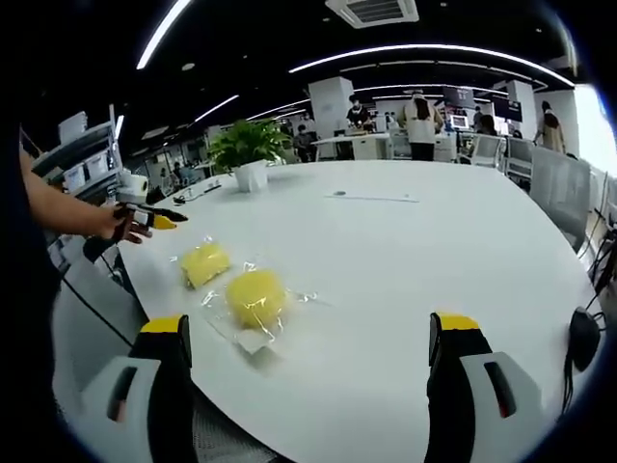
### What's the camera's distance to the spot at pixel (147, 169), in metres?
approximately 4.508 m

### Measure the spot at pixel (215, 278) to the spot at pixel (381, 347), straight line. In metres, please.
approximately 0.306 m

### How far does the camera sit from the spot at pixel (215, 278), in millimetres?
approximately 348 mm

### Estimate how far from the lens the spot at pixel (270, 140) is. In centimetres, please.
approximately 83.2 cm

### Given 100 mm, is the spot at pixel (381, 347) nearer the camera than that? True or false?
false

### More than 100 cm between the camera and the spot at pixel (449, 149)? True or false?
true

